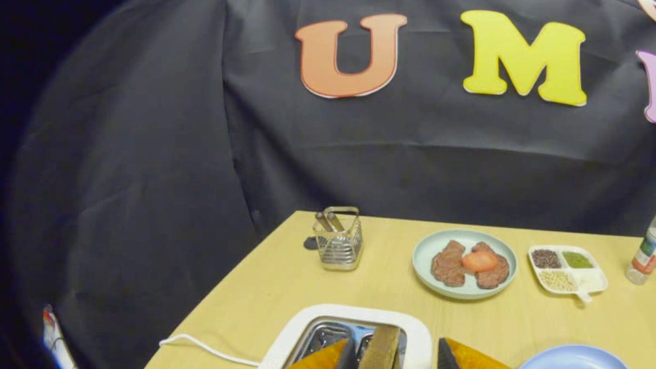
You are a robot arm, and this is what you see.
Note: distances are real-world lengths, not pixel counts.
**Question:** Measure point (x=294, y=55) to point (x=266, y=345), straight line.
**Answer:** Best guess: 0.836 m.

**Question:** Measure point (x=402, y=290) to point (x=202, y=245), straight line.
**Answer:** Best guess: 0.668 m.

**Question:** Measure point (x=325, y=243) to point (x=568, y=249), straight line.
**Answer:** Best guess: 0.526 m.

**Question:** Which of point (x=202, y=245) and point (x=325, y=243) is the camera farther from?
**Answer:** Point (x=202, y=245).

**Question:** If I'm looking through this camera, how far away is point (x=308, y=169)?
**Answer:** It's 0.833 m away.

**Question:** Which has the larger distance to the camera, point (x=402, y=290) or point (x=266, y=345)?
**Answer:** Point (x=402, y=290) lies farther out.

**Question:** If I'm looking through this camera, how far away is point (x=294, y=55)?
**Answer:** 0.739 m or so.

